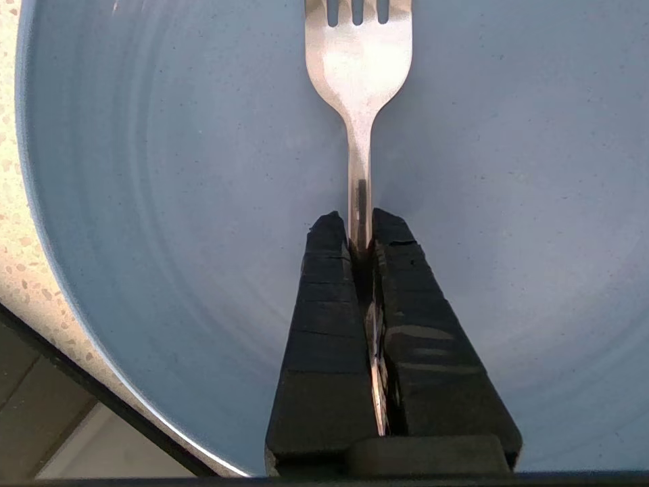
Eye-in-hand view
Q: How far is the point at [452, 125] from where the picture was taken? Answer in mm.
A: 117 millimetres
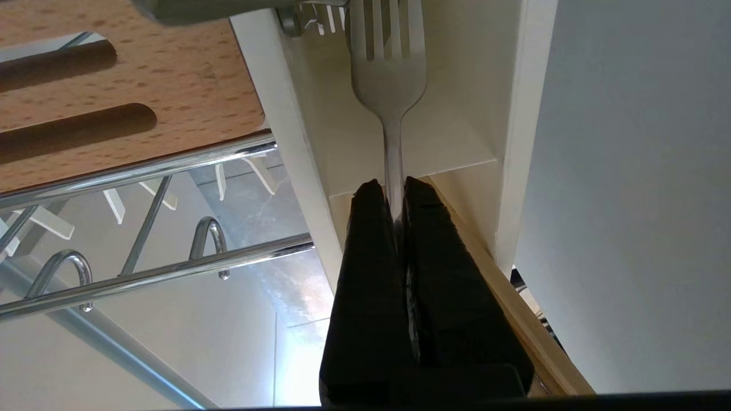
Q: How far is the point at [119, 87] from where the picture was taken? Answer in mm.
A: 96 millimetres
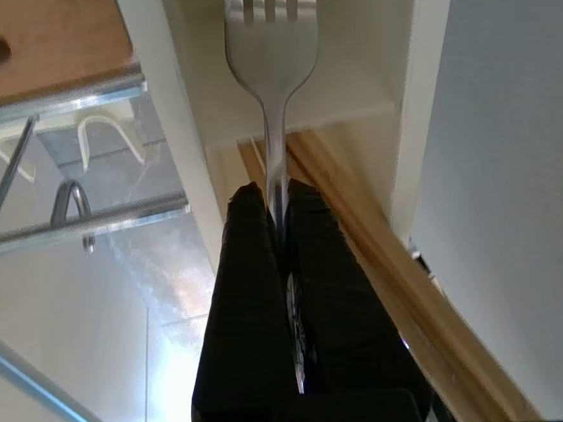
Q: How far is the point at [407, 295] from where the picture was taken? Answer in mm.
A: 149 millimetres
